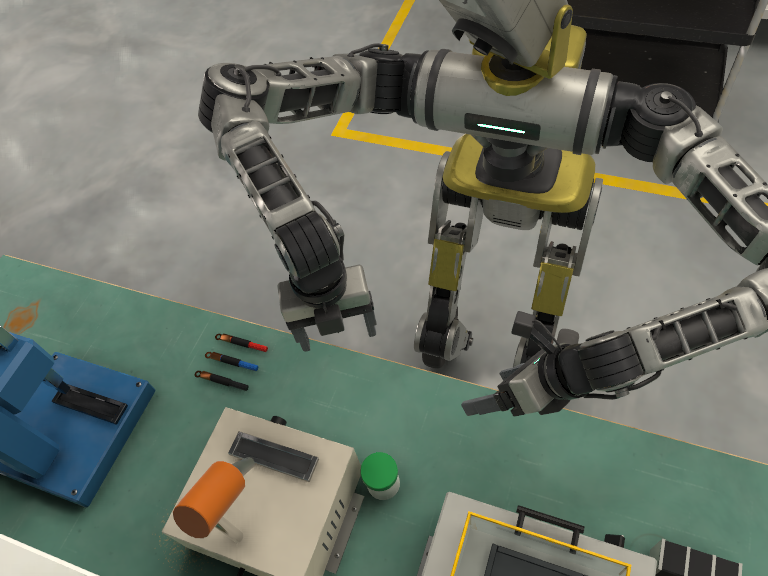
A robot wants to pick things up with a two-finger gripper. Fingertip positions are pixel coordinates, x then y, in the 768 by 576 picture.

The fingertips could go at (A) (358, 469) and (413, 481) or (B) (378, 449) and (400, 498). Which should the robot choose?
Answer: B

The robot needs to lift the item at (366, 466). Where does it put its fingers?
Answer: [[378, 449], [392, 503]]

